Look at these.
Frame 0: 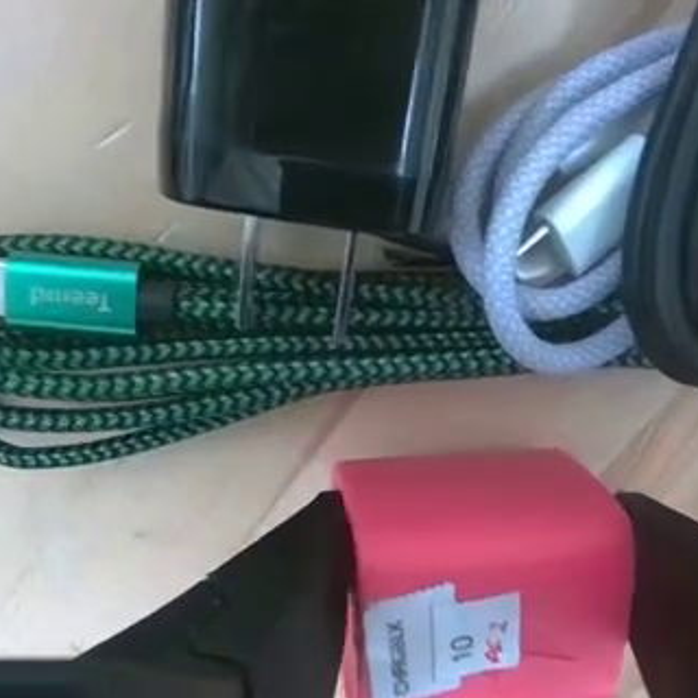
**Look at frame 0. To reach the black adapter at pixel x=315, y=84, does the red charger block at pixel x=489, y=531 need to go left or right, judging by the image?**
Left

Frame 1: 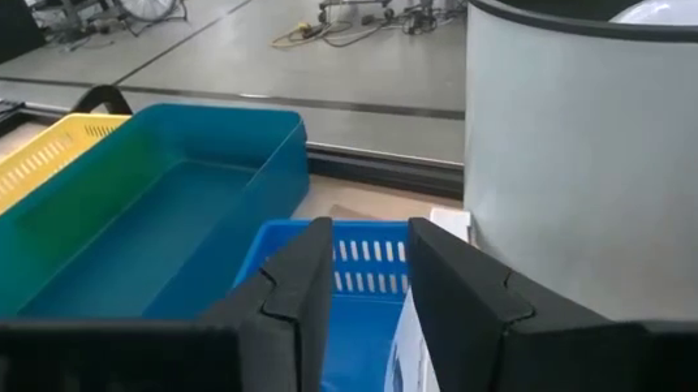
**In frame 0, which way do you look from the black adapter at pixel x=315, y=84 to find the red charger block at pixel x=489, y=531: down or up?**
Down

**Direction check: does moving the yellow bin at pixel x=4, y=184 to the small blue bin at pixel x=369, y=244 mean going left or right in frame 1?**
Right

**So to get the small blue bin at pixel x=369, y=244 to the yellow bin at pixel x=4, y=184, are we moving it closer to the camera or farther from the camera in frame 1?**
Farther

